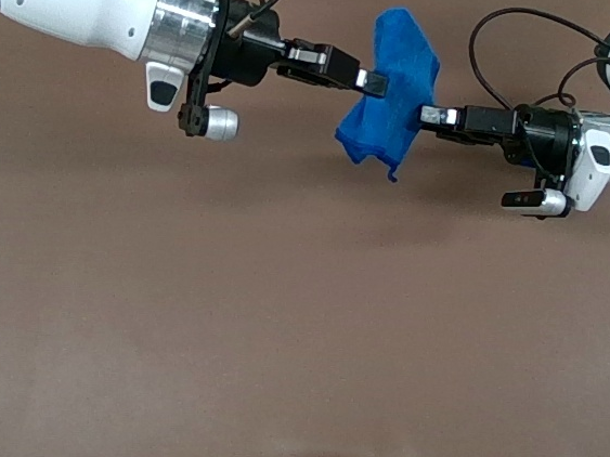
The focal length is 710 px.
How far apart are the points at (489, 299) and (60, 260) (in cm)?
65.5
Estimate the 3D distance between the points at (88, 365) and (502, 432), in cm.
59.9
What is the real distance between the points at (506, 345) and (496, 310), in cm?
5.2
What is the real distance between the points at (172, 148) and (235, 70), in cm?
55.1
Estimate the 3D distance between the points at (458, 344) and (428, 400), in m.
0.09
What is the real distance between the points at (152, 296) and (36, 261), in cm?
19.2
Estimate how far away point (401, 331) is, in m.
1.04
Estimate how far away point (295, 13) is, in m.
1.23
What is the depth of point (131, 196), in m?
1.12
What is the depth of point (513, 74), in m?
1.18
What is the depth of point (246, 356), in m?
1.03
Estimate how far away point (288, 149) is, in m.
1.14
